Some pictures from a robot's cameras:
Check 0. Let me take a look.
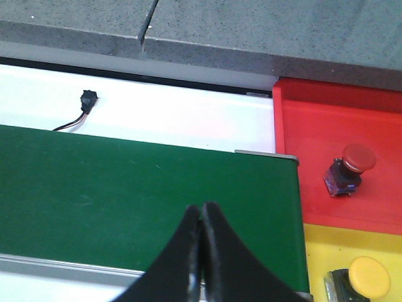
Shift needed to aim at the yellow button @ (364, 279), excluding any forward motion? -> 14.8 cm right, 14.6 cm down.
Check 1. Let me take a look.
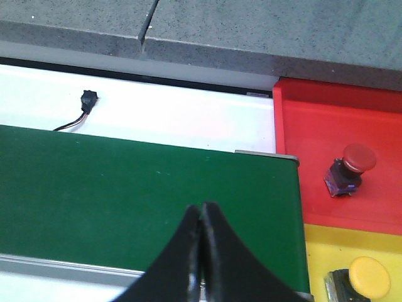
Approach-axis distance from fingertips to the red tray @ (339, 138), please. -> 36.2 cm.
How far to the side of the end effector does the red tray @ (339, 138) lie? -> 21.4 cm right.
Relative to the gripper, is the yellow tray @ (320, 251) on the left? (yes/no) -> No.
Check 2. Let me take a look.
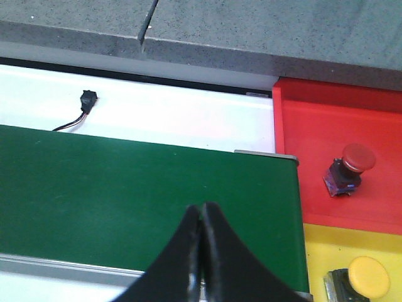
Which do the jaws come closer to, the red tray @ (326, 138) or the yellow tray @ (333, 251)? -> The yellow tray.
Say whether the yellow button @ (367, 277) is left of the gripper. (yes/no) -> No.
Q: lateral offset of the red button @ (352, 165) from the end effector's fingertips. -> 17.6 cm right.
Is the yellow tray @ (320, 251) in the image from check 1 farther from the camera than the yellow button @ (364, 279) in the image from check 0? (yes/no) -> Yes.
